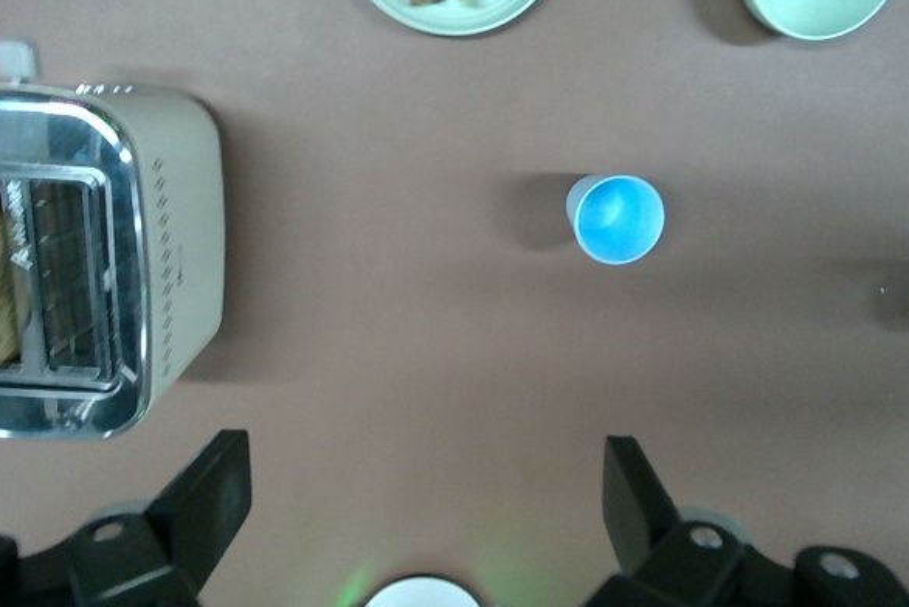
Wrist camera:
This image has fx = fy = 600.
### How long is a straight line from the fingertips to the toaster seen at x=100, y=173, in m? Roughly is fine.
0.34

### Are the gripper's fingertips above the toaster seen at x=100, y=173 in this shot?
no

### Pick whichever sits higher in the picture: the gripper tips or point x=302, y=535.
the gripper tips

